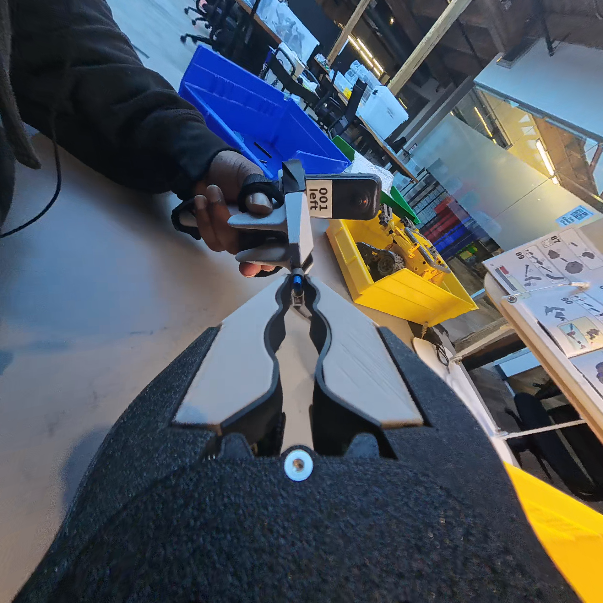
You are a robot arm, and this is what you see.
Query: Compute the depth of pixel 108,166 in camera coordinates. (Unit: m) No need to be exact. Return JSON.
Result: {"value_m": 0.25}
Query: Would pixel 201,316 be more than 0.34 meters from the camera in this shot? Return JSON.
Result: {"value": false}
Query: For this image, determine the depth of pixel 519,403. (Unit: m) No need to be exact. Return JSON.
Result: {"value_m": 1.60}
